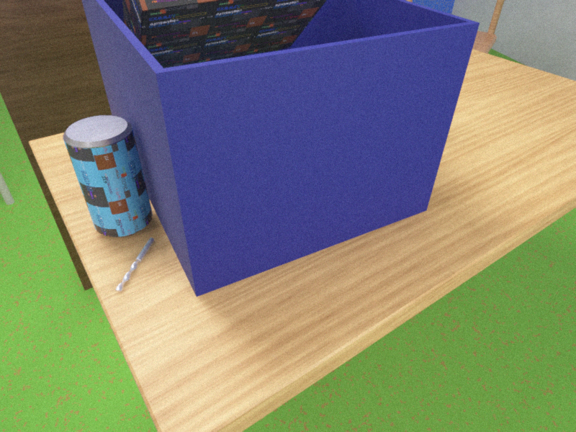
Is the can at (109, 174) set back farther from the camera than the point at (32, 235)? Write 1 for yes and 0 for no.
0
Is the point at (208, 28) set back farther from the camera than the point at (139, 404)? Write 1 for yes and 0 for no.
0
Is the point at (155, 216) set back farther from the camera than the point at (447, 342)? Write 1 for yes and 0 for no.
0
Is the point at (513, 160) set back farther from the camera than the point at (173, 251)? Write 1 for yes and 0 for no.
1
